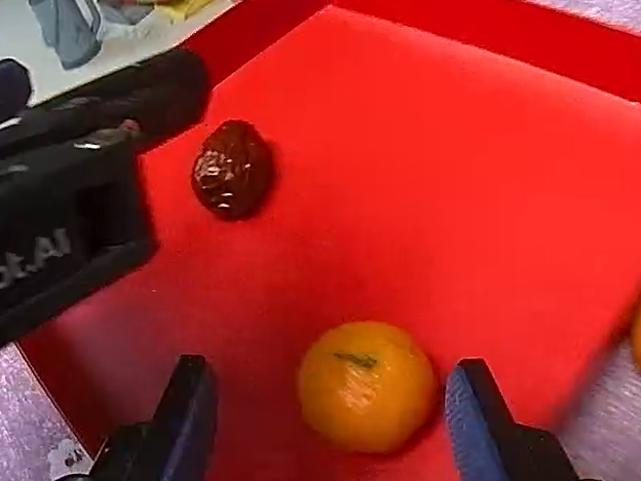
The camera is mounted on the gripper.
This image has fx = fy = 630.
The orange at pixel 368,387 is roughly 3.6 centimeters across.
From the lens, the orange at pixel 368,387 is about 15.7 centimeters away.
